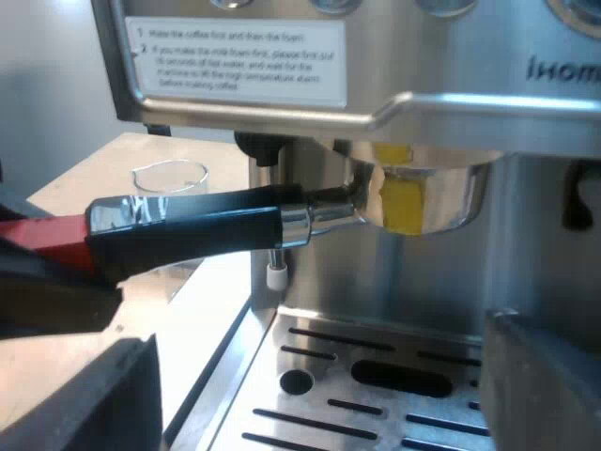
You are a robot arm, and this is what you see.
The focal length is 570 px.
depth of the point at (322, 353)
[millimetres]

That's 339mm.

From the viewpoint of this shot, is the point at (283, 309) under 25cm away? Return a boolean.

false

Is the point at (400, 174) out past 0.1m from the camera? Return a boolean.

true

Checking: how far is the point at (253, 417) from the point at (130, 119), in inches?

Around 6.8in, point to point.

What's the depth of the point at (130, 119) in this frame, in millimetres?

Looks like 201mm.

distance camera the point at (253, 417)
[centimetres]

The depth is 30.1cm.

